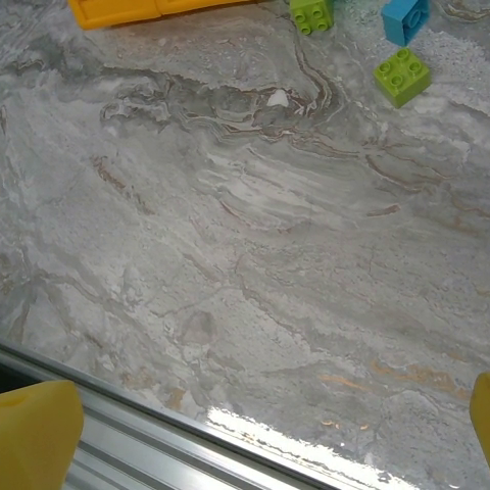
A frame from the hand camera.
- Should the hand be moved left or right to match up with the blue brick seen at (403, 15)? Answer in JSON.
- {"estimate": "right"}
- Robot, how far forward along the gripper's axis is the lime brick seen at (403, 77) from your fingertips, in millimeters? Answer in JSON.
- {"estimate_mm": 260}
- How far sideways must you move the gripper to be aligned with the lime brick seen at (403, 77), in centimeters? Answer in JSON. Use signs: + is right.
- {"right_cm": 10.1}
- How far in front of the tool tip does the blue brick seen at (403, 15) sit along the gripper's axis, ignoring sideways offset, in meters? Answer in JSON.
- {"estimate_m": 0.278}
